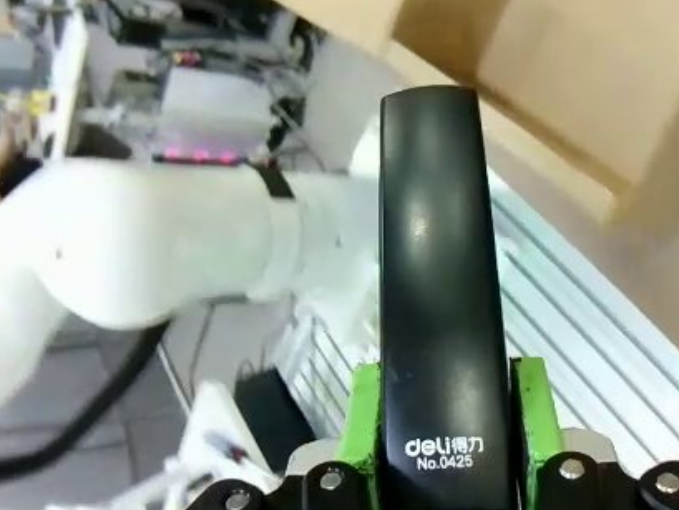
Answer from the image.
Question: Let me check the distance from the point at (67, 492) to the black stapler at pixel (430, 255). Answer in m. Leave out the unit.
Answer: 3.01

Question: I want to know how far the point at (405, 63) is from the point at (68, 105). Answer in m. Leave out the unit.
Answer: 1.78

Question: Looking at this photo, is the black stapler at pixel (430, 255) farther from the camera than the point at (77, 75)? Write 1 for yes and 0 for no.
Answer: 0

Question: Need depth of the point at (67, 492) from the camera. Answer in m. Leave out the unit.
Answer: 2.58

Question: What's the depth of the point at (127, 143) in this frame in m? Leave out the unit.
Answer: 2.17

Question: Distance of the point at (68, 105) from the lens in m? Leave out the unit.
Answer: 1.81

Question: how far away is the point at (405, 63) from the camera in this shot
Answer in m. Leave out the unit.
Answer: 0.34

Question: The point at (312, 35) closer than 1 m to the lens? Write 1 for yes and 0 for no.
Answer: 0

